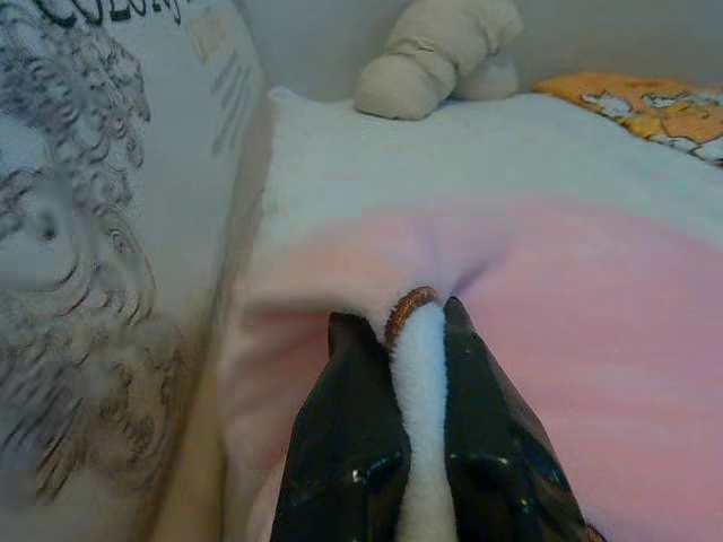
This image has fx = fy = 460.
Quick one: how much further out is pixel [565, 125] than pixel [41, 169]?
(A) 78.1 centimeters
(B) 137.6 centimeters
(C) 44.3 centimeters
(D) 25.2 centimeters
A

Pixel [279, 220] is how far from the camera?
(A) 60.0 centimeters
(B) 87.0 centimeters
A

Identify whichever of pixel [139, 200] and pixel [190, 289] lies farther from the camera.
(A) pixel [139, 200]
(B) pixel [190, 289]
B

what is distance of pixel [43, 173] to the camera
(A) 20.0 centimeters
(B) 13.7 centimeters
A

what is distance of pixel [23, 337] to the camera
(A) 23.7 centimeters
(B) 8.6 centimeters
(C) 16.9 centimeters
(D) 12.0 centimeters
C

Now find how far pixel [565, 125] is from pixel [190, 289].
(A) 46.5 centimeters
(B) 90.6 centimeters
B

